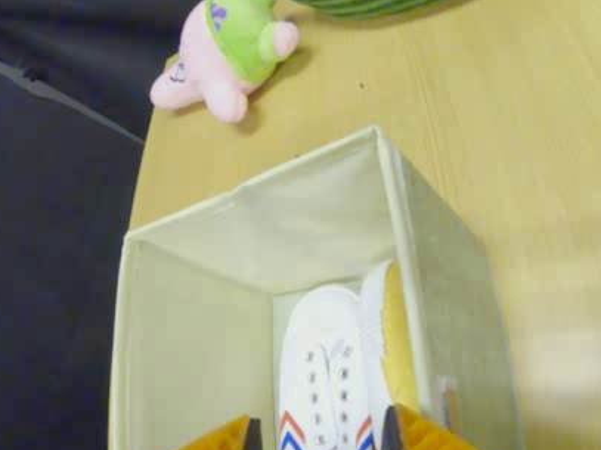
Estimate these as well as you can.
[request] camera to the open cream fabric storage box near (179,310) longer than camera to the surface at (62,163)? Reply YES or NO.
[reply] NO
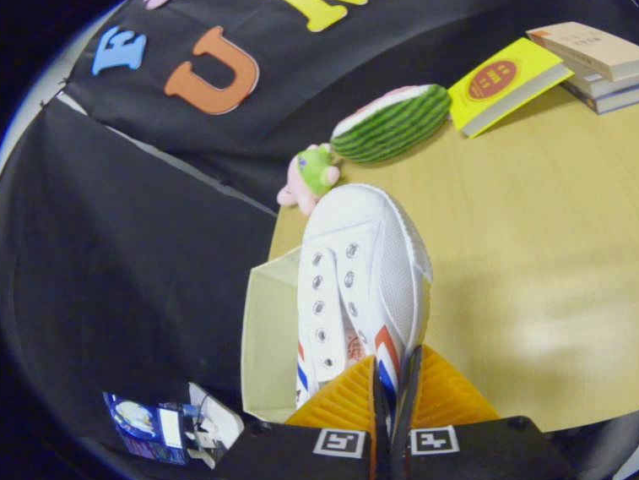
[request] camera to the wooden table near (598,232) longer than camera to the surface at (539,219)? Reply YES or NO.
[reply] NO
